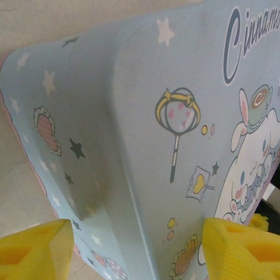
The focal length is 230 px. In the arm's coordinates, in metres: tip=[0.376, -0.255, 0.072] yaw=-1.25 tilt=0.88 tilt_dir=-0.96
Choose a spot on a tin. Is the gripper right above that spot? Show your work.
Tin: at (143, 118)
Spot straight below the gripper: (136, 230)
Gap right in the image ≈ -0.022 m, after correcting for the viewing angle (in raw pixels, the point is right of the landing spot)
Gap up in the image ≈ 0.048 m
Image right, in the arm's axes = (cos(yaw), sin(yaw)) = (cos(-1.25), sin(-1.25)) = (0.315, -0.949)
Image up, in the arm's axes = (-sin(yaw), cos(yaw)) = (0.949, 0.315)
Move = gap right * image right + gap up * image up = -0.022 * (0.315, -0.949) + 0.048 * (0.949, 0.315) = (0.039, 0.036) m
New position = tip + move = (0.376, -0.255) + (0.039, 0.036) = (0.415, -0.219) m
Distance to move = sqrt(0.039^2 + 0.036^2) = 0.053 m
Lined up (within 0.02 m)? 0.053 >= 0.02, so no
